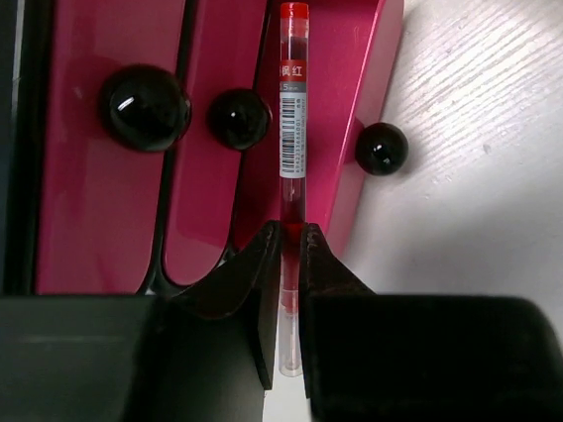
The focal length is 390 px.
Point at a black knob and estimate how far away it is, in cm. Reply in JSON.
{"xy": [146, 105], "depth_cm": 12.6}
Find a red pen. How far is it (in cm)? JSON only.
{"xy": [295, 13], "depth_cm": 12.7}
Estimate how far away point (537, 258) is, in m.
0.22
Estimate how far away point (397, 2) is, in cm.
21.2
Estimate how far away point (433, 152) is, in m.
0.24
